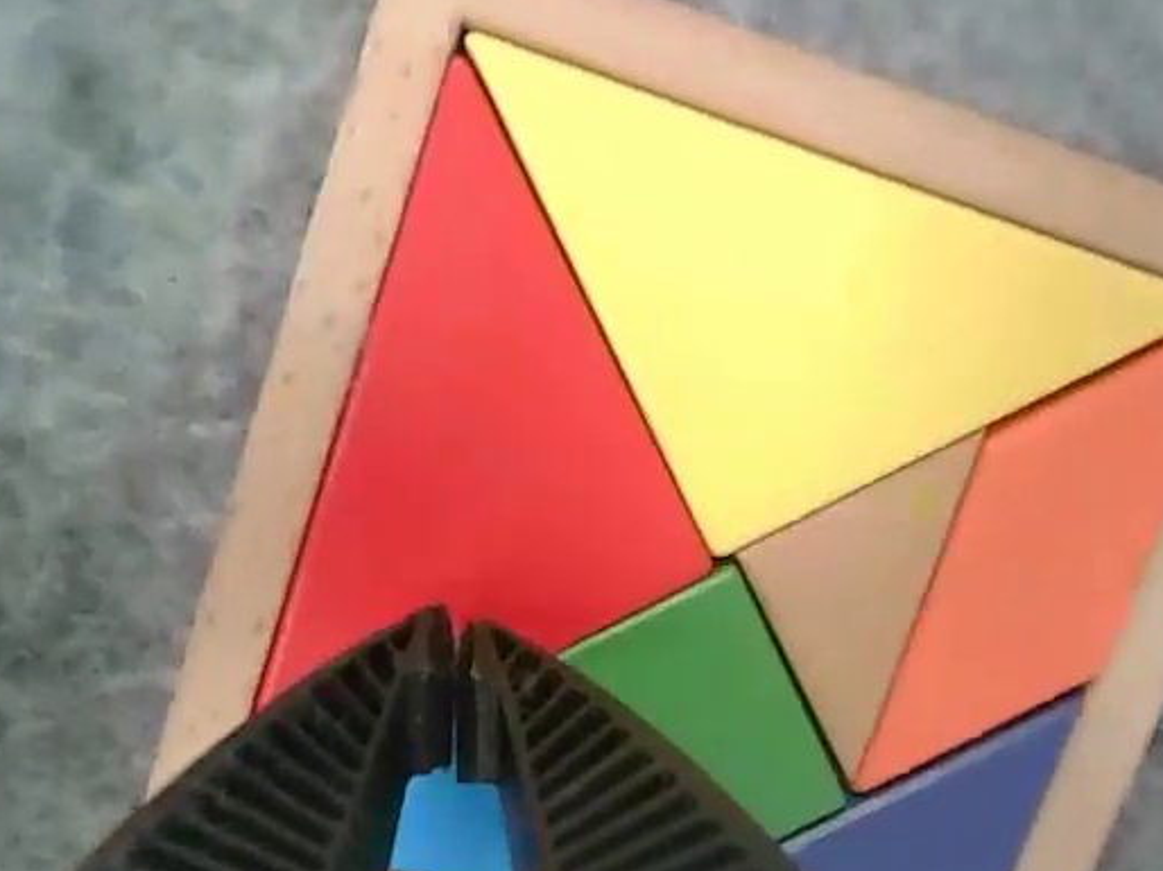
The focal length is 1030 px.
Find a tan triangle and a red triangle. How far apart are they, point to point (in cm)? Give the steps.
Tan triangle: at (863, 587), depth ~ 13.2 cm
Red triangle: at (492, 442), depth ~ 13.0 cm
Offset across the image ~ 5.1 cm
Depth offset = 13.2 - 13.0 = 0.2 cm
Total distance = sqrt(offset across the image**2 + depth offset**2) = sqrt(5.1**2 + 0.2**2) = 5.1 cm
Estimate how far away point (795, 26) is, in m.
0.13
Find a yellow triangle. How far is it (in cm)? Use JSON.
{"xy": [806, 306], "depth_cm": 12.8}
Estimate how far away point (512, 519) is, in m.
0.13
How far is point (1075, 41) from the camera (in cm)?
13.3
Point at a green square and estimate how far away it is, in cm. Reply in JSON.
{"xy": [704, 700], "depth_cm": 13.4}
